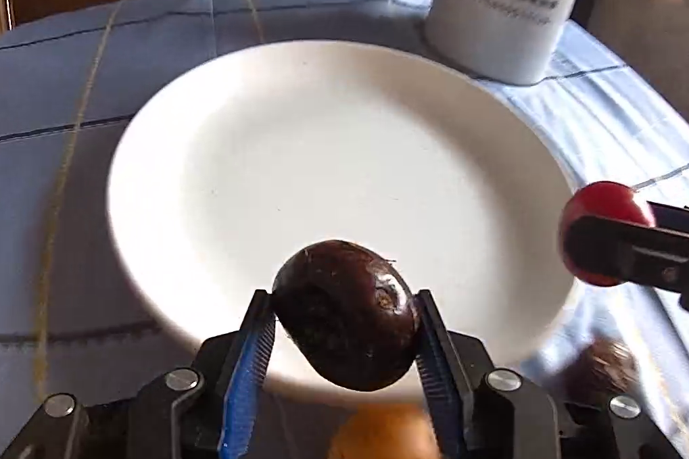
Q: From this photo, how wide is the dark purple-brown fruit near <341, 302>?
A: 3.2 centimeters
Q: Please tell me the depth of the white plate near <273, 149> as seen from the camera.
A: 25.1 centimeters
Q: I'd like the distance from the camera to the dark purple-brown fruit near <341, 302>.
A: 9.9 centimeters
Q: Estimate the distance between the camera and the red fruit near <615, 201>.
A: 12.1 centimeters
Q: The orange near <382, 454> — depth?
A: 11.4 centimeters
Q: How far does the white plate near <273, 149> sit from the orange near <382, 454>?
A: 18.5 centimeters
